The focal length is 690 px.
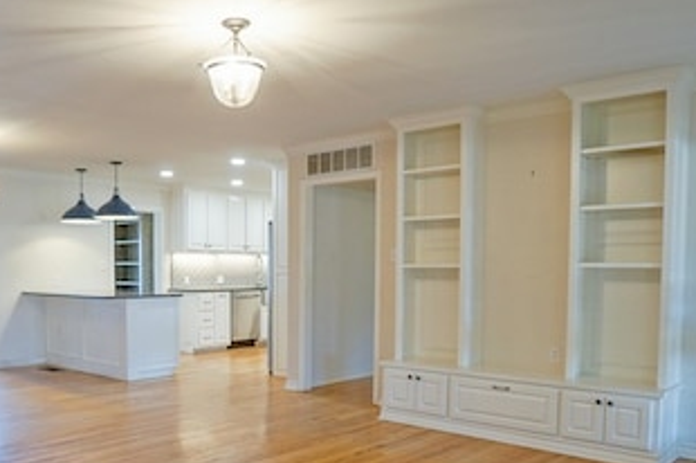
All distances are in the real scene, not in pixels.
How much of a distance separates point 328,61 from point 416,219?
2.02 m

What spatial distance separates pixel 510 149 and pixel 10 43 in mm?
3793

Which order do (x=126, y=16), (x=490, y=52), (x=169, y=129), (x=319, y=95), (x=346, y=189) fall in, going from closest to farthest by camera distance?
(x=126, y=16), (x=490, y=52), (x=319, y=95), (x=169, y=129), (x=346, y=189)

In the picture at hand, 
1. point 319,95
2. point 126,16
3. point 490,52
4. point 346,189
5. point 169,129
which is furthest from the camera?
point 346,189

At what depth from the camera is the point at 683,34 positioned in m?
4.26

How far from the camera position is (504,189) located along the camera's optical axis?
5882mm

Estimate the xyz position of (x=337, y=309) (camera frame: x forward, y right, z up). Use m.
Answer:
(7.60, -0.14, -0.87)

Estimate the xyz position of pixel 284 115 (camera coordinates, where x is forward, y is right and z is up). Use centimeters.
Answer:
(588, -56, 94)

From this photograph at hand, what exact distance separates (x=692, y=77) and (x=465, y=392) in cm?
258

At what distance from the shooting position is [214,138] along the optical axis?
6.73m

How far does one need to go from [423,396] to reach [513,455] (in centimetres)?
99

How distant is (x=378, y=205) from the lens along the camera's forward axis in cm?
661

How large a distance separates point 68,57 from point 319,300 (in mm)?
3936

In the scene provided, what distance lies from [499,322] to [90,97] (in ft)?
12.0

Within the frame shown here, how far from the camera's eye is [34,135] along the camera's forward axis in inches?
251

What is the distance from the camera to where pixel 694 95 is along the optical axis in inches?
201

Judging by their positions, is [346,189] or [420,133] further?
[346,189]

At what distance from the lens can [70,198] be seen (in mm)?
9114

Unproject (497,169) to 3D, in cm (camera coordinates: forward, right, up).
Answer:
(592, 116, 46)

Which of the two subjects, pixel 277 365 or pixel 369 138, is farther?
pixel 277 365

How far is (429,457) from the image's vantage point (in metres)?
4.67

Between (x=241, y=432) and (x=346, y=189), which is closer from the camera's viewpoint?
(x=241, y=432)

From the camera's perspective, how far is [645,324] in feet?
17.1
